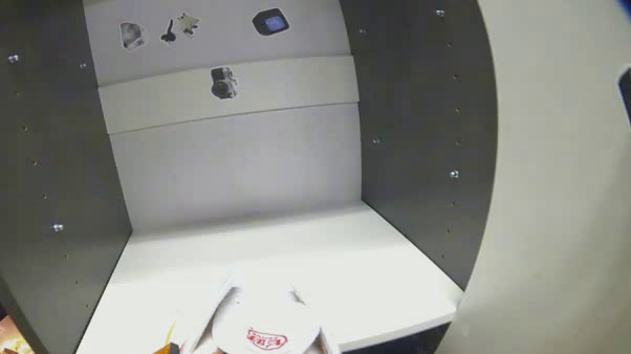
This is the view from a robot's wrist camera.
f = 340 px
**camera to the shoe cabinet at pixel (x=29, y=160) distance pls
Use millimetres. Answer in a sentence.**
Seen from the camera, the shoe cabinet at pixel (x=29, y=160) lies at a depth of 186 mm.

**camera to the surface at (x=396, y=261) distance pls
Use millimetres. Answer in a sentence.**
Seen from the camera, the surface at (x=396, y=261) lies at a depth of 343 mm.

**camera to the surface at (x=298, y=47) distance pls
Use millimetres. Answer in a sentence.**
Seen from the camera, the surface at (x=298, y=47) lies at a depth of 428 mm.

